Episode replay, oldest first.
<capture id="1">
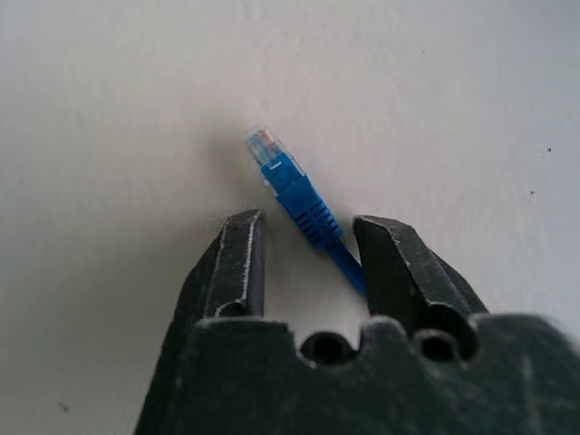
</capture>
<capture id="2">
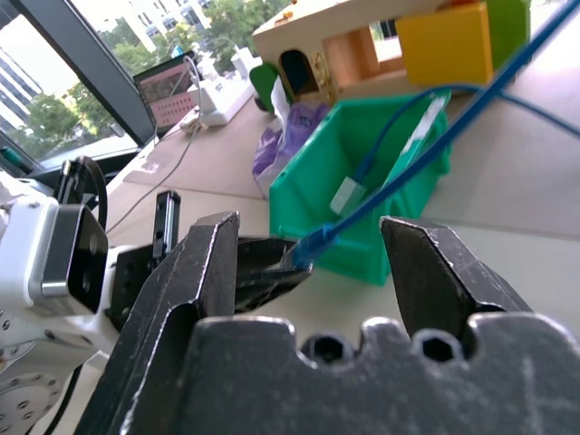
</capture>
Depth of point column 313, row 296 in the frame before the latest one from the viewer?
11.2 cm
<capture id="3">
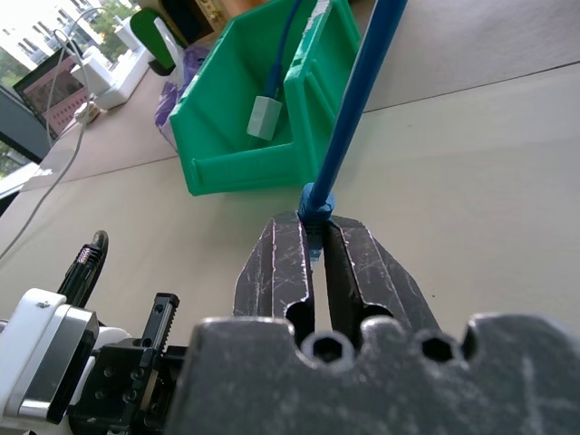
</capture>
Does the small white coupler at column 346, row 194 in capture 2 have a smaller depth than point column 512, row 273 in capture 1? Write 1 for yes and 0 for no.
0
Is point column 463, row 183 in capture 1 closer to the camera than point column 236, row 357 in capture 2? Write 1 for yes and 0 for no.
0
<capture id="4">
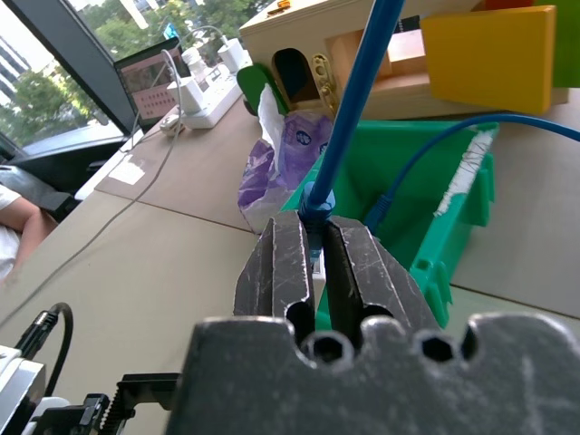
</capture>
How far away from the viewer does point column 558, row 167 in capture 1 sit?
12.1 cm
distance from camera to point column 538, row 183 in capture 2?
28.9 cm
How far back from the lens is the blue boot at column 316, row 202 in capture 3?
8.9 cm
